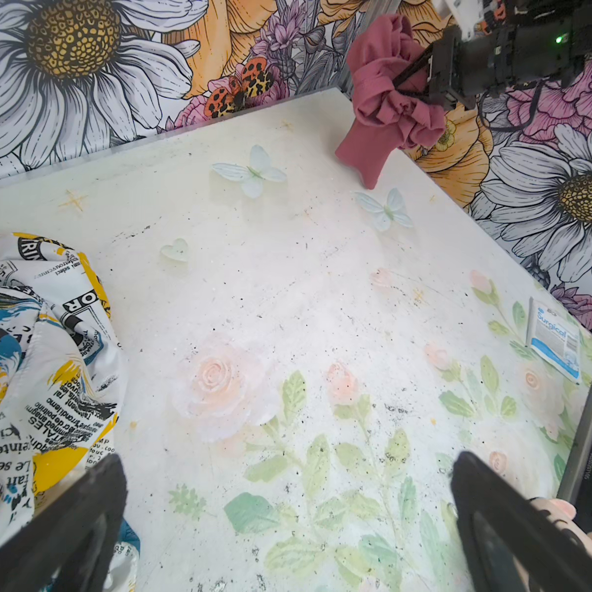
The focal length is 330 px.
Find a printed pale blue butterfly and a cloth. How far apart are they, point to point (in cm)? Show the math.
Printed pale blue butterfly: pixel (251, 173), depth ≈ 53.0 cm
Cloth: pixel (396, 122), depth ≈ 48.6 cm
Difference in the image plane ≈ 22.5 cm
Depth difference = 53.0 − 48.6 = 4.4 cm
Distance = √(difference in the image plane² + depth difference²) = √(22.5² + 4.4²) = 22.9 cm
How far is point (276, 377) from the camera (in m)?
0.386
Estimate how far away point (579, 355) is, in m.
0.557
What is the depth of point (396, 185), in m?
0.634
